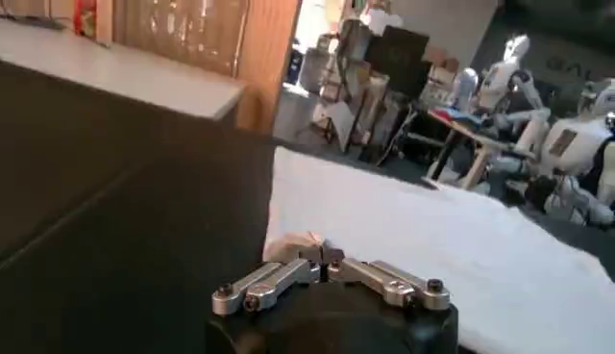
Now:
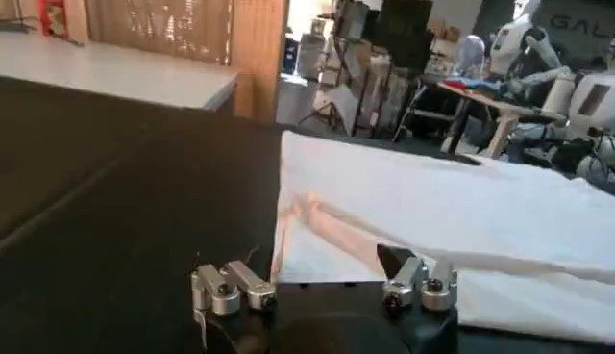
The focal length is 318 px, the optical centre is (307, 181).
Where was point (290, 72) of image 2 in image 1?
[293, 83]
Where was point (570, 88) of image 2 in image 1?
[544, 130]
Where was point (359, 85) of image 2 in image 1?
[357, 103]
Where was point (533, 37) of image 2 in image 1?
[520, 78]
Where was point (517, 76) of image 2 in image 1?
[503, 112]
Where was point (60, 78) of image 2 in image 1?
[95, 79]
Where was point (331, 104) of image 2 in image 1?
[328, 119]
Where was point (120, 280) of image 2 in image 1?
[157, 236]
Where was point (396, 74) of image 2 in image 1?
[390, 98]
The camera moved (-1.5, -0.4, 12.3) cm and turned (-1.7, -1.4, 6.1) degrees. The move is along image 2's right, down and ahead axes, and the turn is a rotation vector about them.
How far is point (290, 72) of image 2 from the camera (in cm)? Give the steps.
In image 1: (293, 83)
Lens distortion: small
With the camera's turn undone = (293, 83) rotated by (1.7, 1.4, -6.1) degrees = (290, 74)
Shift in y = 74 - 72 = 2 px, too small to triangulate
Depth ≈ 688.6 cm
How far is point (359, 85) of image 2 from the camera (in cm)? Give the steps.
In image 1: (357, 103)
Lens distortion: small
With the camera's turn undone = (357, 103) rotated by (1.7, 1.4, -6.1) degrees = (356, 87)
Shift in x = 356 - 359 = -3 px, too small to triangulate
Depth ≈ 393.2 cm
